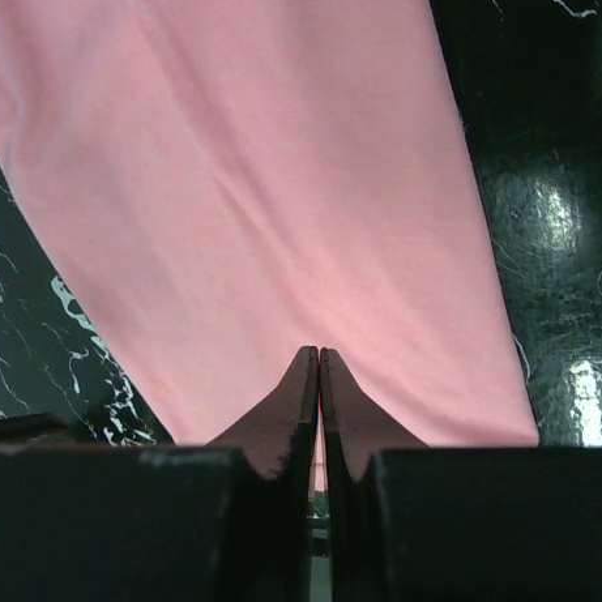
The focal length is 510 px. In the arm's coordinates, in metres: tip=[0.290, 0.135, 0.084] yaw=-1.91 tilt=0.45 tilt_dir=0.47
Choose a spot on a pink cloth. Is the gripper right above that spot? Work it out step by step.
Pink cloth: at (233, 157)
Where the gripper would land: (379, 249)
Gap right in the image ~ -0.061 m
Gap up in the image ~ 0.034 m
Image right, in the arm's axes = (cos(yaw), sin(yaw)) = (cos(-1.91), sin(-1.91)) = (-0.333, -0.943)
Image up, in the arm's axes = (-sin(yaw), cos(yaw)) = (0.943, -0.333)
Move = gap right * image right + gap up * image up = -0.061 * (-0.333, -0.943) + 0.034 * (0.943, -0.333) = (0.052, 0.046) m
Target = tip + move = (0.290, 0.135) + (0.052, 0.046) = (0.342, 0.181) m
Length of the move = sqrt(0.052**2 + 0.046**2) = 0.069 m
Lined up (within 0.02 m)? 0.069 >= 0.02, so no
